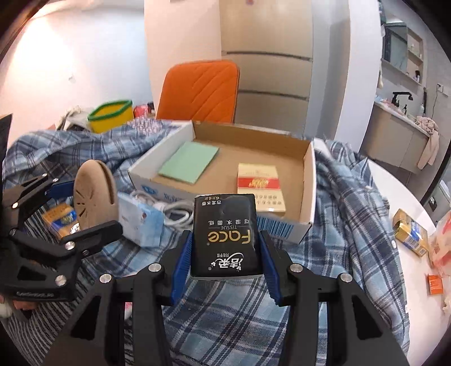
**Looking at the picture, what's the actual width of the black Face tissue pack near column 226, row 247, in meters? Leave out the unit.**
0.044

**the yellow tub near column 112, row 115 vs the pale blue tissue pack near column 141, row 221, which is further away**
yellow tub

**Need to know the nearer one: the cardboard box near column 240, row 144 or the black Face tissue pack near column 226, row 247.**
black Face tissue pack

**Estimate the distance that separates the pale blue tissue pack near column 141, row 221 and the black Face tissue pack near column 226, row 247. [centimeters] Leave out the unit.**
10.5

